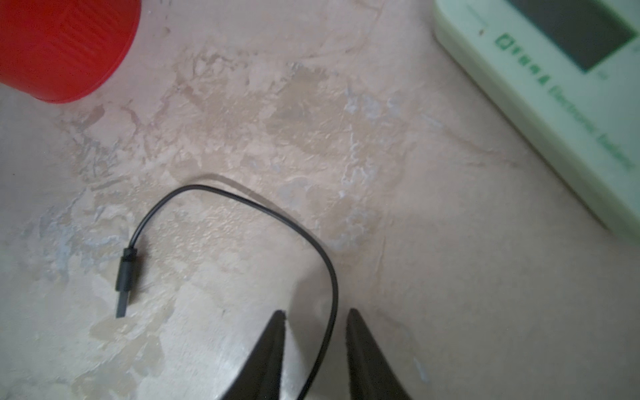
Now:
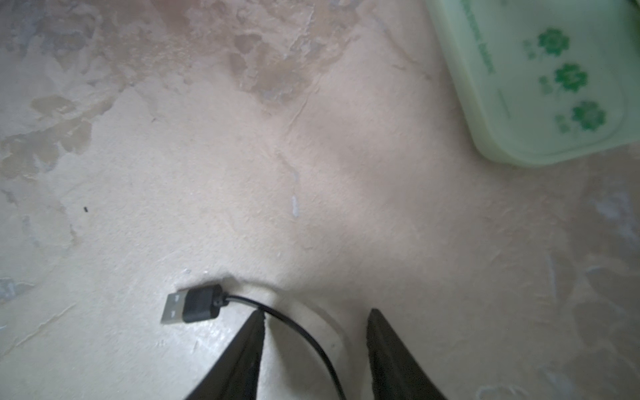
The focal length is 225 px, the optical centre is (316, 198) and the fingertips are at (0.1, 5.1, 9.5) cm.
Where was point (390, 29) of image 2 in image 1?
[447, 124]
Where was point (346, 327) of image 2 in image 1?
out of view
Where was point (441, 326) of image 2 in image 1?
out of view
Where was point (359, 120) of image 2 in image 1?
[455, 241]
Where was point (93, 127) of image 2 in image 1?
[162, 340]
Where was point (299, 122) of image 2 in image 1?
[386, 265]
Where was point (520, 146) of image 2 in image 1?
out of view
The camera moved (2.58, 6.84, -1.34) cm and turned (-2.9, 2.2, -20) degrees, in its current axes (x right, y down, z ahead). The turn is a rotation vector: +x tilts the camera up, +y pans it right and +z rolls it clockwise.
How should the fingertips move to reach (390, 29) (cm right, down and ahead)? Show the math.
In image 1: (447, 124)
Lens distortion: small
With the camera's turn undone = (447, 124) rotated by (2.9, -2.2, 20) degrees = (456, 161)
Disparity in y = 161 - 29 = 132 px
Pixels from centre = 161 - 198 = -37 px
Depth = (focal length * move down - pixels from centre * move ahead) / disparity = (225 * 6.84 - (-37) * (-1.34)) / 132 = (1539 - 49.58) / 132 = 1489.42 / 132 = 11.3 cm
Right of the camera ~ 3.7 cm
Down from the camera ~ -7.9 cm
Offset = (right, down, depth) - fingertips = (3.7, -7.9, 11.3) - (0.1, 5.1, 9.5) = (3.6, -13.0, 1.8) cm
Between the fingers? no
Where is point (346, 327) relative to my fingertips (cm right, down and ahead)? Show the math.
In image 1: out of view, so can't triangulate
Depth ~ 10.2 cm
Right of the camera ~ 1.4 cm
Down from the camera ~ 5.5 cm
Offset = (right, down, depth) - fingertips = (1.4, 5.5, 10.2) - (0.1, 5.1, 9.5) = (1.3, 0.4, 0.7) cm
Between the fingers? yes
